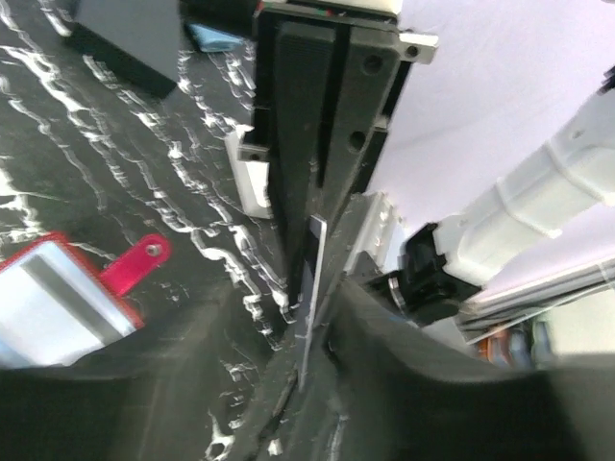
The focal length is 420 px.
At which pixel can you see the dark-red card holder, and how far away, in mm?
(15, 306), 226 mm

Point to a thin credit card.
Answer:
(314, 288)

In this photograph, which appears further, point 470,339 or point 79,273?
point 470,339

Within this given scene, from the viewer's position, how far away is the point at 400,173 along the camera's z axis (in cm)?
72.4

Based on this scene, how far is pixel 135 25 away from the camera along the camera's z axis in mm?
390

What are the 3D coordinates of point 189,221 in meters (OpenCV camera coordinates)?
(-0.106, -0.008, 0.370)

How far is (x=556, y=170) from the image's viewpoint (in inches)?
13.13

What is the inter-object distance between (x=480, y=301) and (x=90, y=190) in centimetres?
69.7

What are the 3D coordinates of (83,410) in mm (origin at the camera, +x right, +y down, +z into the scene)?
(-26, 21, 47)

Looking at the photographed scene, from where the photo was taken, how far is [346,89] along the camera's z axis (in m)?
0.175

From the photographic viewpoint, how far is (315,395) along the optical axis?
1.320 ft

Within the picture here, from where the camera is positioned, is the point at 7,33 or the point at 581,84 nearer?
the point at 7,33

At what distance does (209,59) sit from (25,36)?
23.0 centimetres

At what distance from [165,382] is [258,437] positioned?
290 millimetres

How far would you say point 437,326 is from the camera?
69.9cm

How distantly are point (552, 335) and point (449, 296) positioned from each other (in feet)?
1.306

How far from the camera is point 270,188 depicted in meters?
0.196

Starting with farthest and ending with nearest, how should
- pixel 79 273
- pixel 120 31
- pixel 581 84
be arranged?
pixel 581 84 → pixel 120 31 → pixel 79 273

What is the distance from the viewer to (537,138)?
628 millimetres
